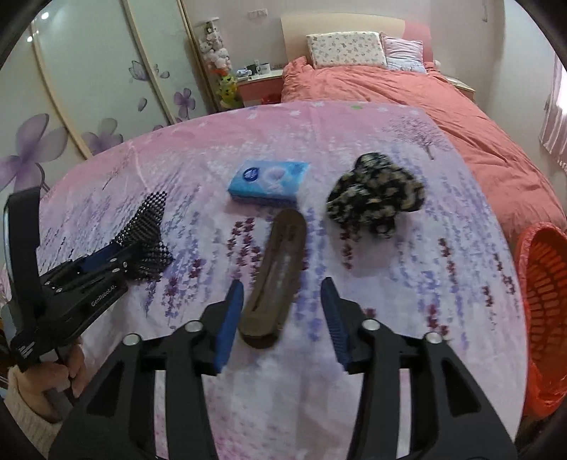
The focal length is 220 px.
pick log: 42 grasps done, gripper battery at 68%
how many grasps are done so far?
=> 42 grasps are done so far.
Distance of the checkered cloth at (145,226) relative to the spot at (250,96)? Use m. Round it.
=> 1.87 m
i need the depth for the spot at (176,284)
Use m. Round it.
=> 0.17 m
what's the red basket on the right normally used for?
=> It's normally used for holding or carrying things like laundry.
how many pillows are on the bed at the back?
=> two pillows
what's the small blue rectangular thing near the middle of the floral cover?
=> It looks like a pocket pack of tissues.
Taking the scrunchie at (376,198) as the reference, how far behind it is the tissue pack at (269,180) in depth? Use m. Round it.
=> 0.06 m
